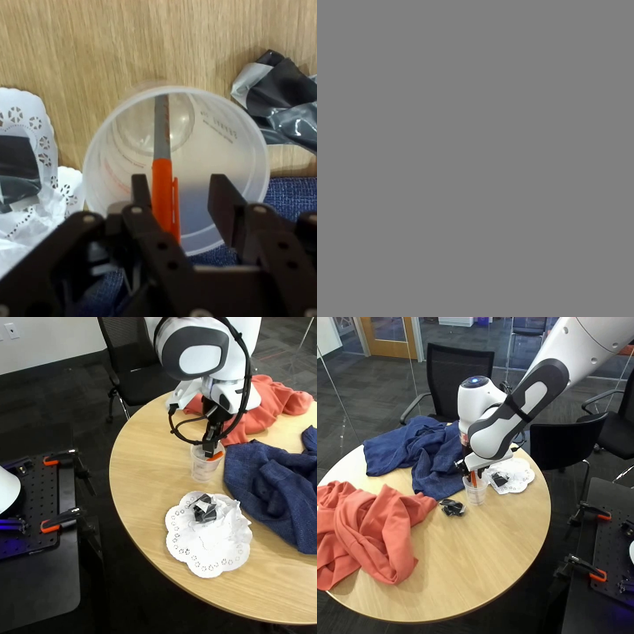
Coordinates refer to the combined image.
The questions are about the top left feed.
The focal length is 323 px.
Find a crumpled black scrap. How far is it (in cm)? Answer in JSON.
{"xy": [287, 92], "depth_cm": 22.9}
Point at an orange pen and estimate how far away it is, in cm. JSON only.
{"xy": [162, 185], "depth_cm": 17.9}
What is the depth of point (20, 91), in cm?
24.6
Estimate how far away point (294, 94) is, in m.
0.228
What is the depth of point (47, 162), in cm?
25.4
